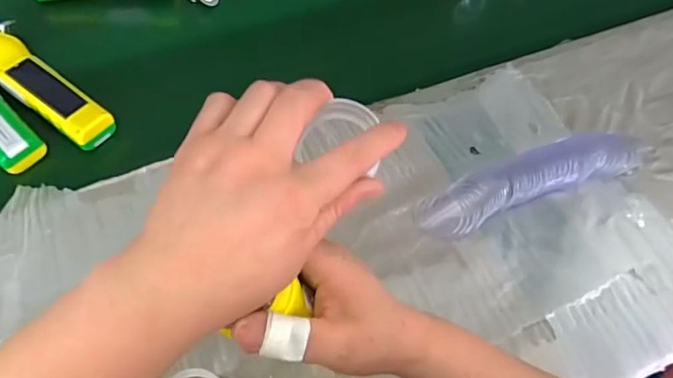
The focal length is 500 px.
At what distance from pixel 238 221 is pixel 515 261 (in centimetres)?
30.7

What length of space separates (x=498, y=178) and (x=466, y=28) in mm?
313

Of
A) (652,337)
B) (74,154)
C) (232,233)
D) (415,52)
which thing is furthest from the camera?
(415,52)

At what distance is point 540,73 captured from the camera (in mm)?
566

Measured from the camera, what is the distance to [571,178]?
0.47m

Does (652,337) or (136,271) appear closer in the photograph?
(136,271)

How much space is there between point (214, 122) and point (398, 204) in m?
0.25

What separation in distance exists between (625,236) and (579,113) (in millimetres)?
149

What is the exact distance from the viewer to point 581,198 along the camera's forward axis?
19.13 inches

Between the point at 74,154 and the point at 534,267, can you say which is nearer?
the point at 534,267

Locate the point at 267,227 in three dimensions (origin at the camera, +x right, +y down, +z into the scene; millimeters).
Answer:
(-31, 18, 229)

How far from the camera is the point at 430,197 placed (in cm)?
47.7

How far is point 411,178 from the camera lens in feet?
1.61

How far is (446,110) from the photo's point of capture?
1.758 ft

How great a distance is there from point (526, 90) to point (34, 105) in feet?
1.69

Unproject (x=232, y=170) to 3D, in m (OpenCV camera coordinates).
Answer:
(-0.049, -0.009, 0.236)

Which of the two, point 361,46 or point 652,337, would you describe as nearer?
point 652,337

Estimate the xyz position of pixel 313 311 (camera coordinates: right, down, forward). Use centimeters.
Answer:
(-1.3, 7.2, 29.5)

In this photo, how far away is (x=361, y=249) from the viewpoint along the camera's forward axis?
0.45m

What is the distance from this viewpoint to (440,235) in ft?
1.51

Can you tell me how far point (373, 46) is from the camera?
0.72 metres

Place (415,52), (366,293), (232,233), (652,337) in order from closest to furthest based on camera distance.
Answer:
1. (232,233)
2. (366,293)
3. (652,337)
4. (415,52)

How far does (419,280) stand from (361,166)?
0.716 ft
